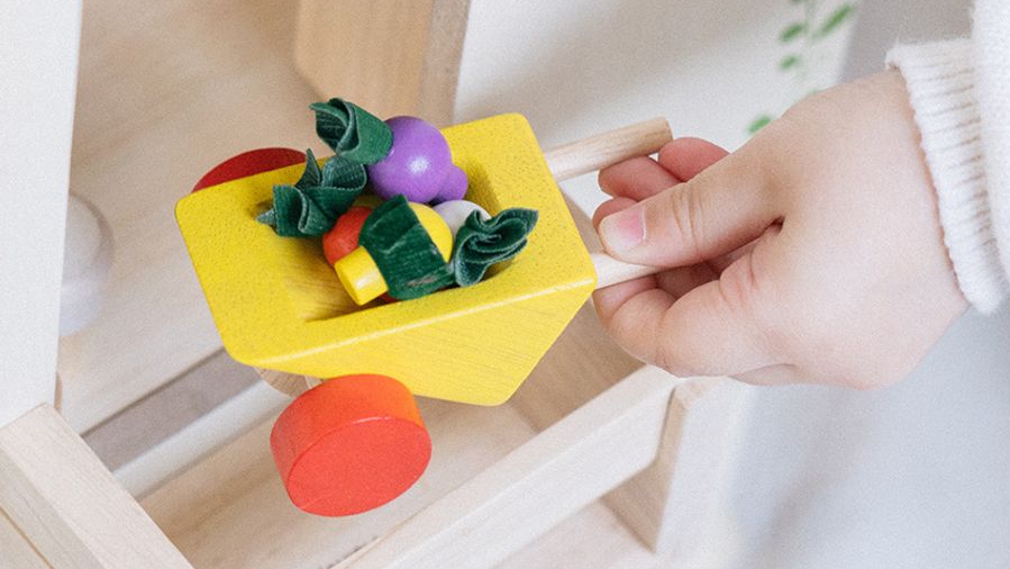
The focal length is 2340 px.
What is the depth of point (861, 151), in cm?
47.0
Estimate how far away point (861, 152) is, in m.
0.47
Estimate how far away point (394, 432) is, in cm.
42.7
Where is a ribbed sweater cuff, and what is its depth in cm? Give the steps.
Pixel: (955, 162)
Edges: (928, 43), (986, 310)
Span in the image = √((986 − 928)² + (310 − 43)²) = 273 px
True span ≈ 5.5 cm
Distance = focal length × true span ÷ span in the image = 2340 × 5.5 ÷ 273 = 47.1 cm
